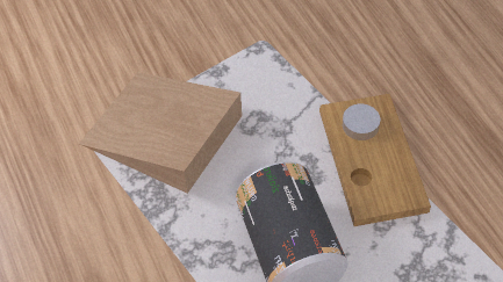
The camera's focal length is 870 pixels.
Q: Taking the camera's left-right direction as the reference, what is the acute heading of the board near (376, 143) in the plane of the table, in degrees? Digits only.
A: 79
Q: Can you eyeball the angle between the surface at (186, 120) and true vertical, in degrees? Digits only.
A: 73
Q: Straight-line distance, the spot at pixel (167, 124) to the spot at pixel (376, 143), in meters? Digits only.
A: 0.216
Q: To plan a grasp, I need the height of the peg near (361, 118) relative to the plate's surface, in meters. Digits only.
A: 0.012
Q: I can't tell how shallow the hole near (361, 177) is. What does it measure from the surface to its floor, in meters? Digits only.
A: 0.010
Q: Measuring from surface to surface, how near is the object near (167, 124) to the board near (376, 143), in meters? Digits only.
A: 0.083
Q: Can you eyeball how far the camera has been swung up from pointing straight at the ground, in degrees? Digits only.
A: 36
